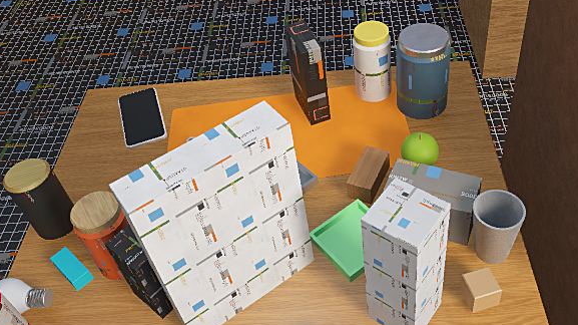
viewer distance to the tray seen at column 343, row 240: 86.4 centimeters
the cup seen at column 497, row 216 ↔ the spot at pixel column 356, row 23 distance: 160.8 centimeters
dist the can seen at column 40, row 198 to the box seen at column 71, row 268: 11.0 centimeters
real distance the spot at pixel column 61, row 232 to the tray seen at column 343, row 240: 43.3 centimeters
